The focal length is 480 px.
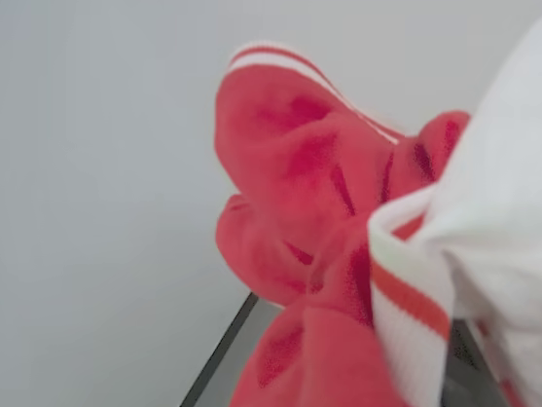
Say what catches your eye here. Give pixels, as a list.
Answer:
- garment (307, 173)

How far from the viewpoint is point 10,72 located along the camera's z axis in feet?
1.791

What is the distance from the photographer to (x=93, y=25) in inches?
23.37

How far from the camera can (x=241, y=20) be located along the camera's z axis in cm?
53.3

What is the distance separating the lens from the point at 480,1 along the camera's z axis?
36.6cm

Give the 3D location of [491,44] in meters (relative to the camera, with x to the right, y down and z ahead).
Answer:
(0.186, -0.139, 0.382)

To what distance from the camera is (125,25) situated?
61.4 cm

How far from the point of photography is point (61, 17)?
0.571 meters

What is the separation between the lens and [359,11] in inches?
17.31

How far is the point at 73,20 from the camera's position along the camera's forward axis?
1.901 ft

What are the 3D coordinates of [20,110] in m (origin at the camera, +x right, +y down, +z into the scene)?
(-0.244, -0.092, 0.558)
